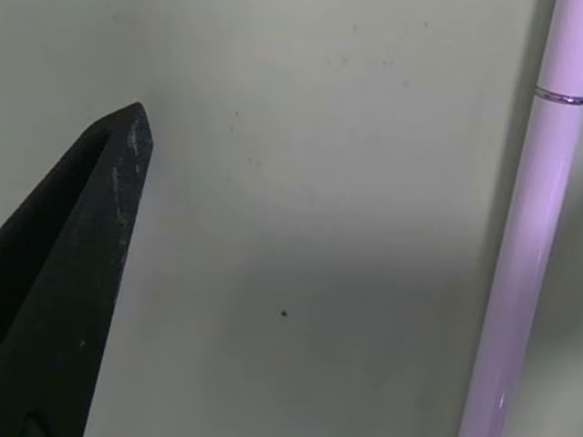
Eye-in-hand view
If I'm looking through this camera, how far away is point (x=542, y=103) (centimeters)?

11.6 centimeters.

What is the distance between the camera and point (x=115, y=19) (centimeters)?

12.6 centimeters.

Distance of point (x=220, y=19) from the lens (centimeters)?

12.3 centimeters.

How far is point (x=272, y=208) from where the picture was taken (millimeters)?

137 millimeters.

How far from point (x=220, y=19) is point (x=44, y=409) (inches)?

2.8 inches.

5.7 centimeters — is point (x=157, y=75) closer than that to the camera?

No.

